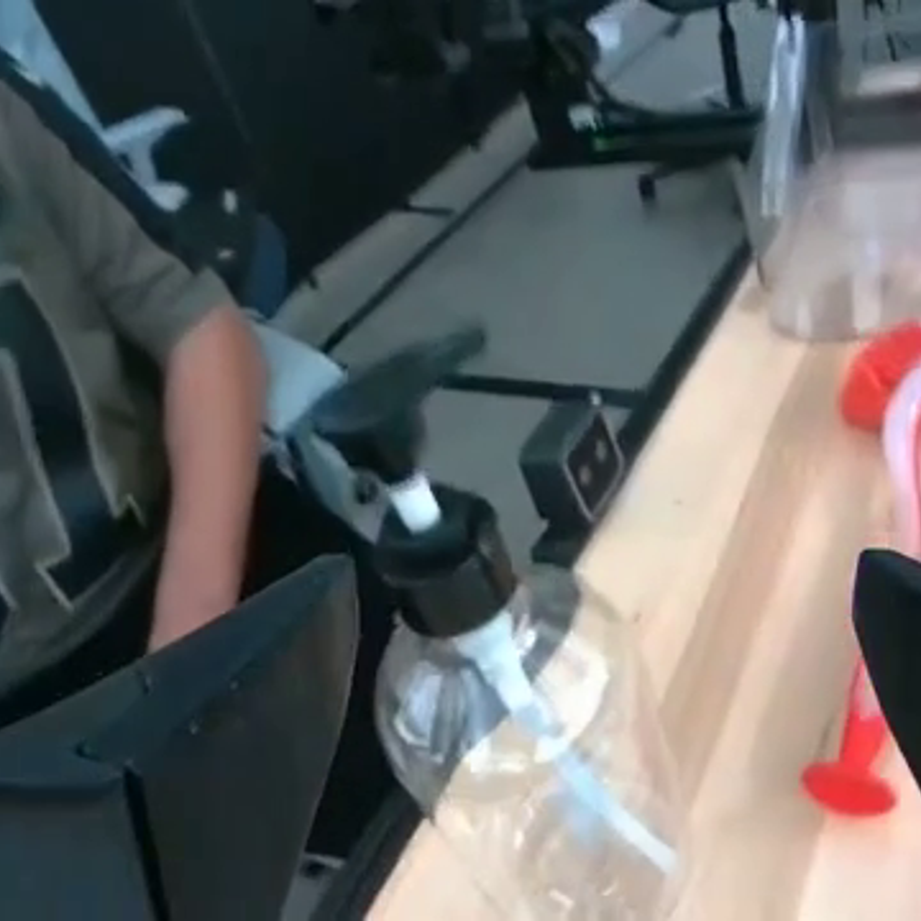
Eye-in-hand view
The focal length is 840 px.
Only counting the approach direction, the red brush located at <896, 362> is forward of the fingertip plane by 30.5 cm.
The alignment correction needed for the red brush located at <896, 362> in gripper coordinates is 16.1 cm right and 4.5 cm down.
